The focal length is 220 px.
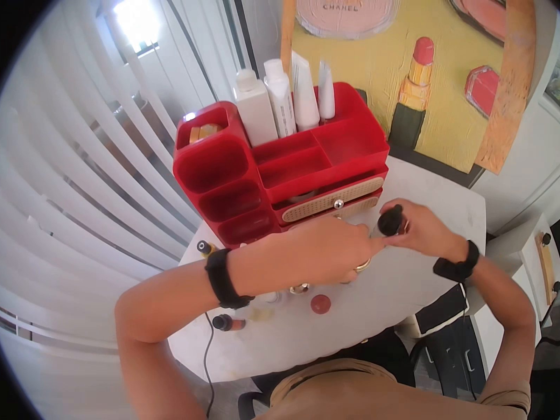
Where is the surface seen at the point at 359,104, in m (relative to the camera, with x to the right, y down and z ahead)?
(0.143, -0.203, 0.351)

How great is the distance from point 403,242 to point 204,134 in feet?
1.221

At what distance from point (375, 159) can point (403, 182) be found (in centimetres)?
21.1

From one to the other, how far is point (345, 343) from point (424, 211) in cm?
29.8

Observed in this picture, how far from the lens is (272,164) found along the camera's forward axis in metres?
0.365

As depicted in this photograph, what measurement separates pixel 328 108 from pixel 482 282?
0.422 metres

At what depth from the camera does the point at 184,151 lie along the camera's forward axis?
0.933 feet

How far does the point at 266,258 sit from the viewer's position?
19.7 centimetres

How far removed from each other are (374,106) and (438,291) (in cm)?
63.7

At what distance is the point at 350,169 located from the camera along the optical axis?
1.129ft

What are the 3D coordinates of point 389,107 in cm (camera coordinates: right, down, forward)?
(37.8, -37.6, 62.8)

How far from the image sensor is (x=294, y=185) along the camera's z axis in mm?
339

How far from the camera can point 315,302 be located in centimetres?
30.2

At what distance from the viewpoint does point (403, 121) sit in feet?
2.051

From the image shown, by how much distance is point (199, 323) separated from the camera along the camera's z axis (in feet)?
1.342

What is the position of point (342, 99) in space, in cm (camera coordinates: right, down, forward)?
(11.8, -22.4, 37.6)

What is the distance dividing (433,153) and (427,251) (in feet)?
1.791

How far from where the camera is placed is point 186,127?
1.064 ft
